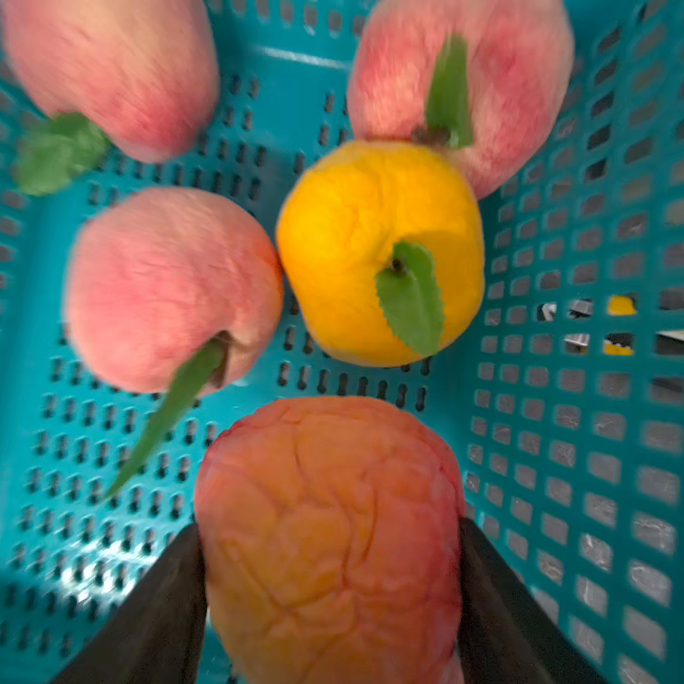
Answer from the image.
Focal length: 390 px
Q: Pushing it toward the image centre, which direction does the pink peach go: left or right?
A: Right.
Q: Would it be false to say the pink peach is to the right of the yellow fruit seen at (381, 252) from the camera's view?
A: Yes.
